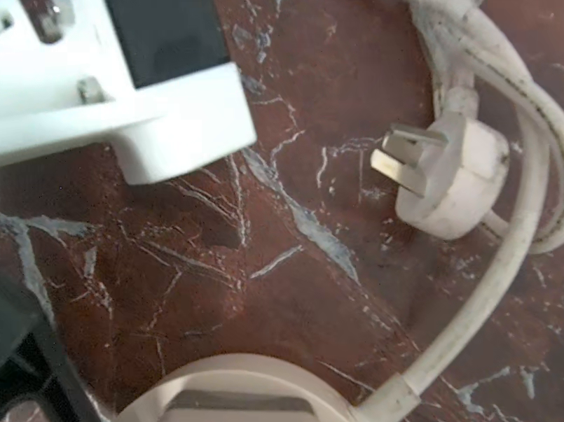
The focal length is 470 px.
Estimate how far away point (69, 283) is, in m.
0.18
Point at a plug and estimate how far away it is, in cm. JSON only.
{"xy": [445, 162], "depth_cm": 14.6}
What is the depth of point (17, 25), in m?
0.10
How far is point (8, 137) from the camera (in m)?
0.09
